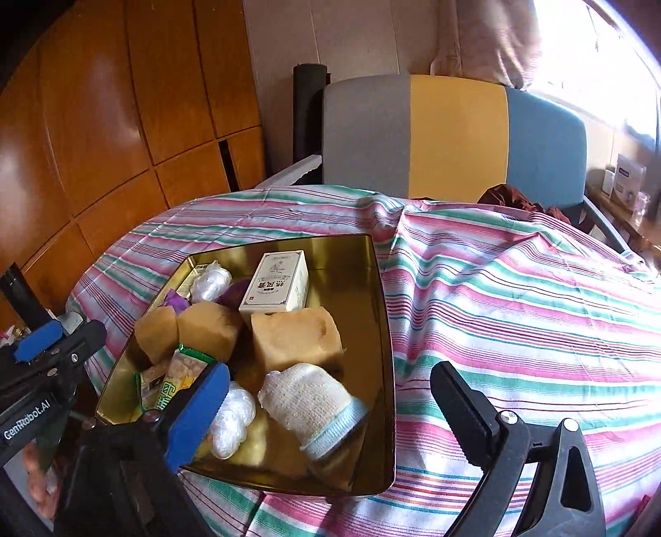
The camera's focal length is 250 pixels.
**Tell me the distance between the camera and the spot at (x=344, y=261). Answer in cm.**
I'd say 33.7 centimetres.

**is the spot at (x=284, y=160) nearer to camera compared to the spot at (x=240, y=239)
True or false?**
false

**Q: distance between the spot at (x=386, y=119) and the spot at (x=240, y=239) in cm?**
About 76.5 centimetres.

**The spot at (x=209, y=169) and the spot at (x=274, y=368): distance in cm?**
117.2 centimetres

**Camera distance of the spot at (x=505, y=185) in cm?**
54.5 centimetres or so.

